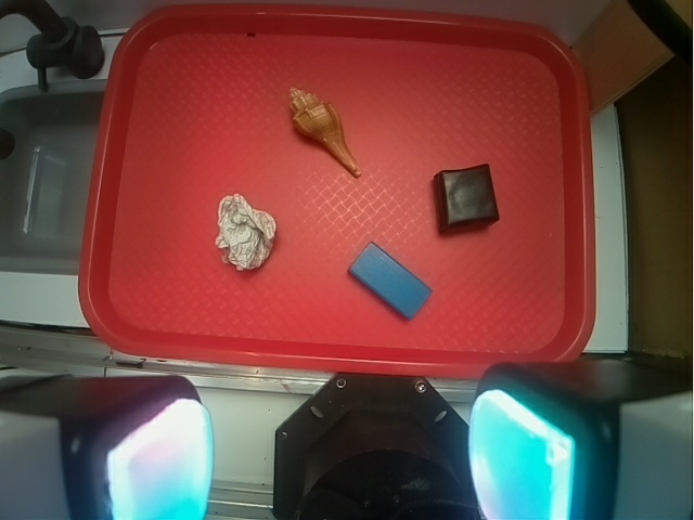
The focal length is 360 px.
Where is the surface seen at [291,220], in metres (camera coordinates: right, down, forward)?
(-0.032, -0.037, 0.296)

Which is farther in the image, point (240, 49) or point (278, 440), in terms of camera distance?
point (240, 49)

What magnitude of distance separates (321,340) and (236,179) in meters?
0.152

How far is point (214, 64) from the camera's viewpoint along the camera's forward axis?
31.3 cm

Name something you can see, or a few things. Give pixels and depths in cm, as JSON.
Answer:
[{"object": "white paper", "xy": [246, 231], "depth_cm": 25.8}, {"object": "red tray", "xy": [130, 315], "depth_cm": 29.4}]

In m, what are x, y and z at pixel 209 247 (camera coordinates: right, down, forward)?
(-0.100, -0.015, 0.297)

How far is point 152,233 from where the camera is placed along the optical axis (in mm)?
300

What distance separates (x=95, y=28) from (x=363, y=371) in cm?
40.7

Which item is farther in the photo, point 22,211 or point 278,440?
point 22,211

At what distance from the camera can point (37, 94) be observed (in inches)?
12.63

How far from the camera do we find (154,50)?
0.316 meters

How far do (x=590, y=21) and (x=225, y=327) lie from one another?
0.405 m

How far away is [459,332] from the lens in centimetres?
28.4

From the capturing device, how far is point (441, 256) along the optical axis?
289mm

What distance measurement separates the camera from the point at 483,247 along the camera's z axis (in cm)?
28.9

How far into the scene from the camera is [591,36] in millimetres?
279

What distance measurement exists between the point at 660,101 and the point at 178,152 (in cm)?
40.1
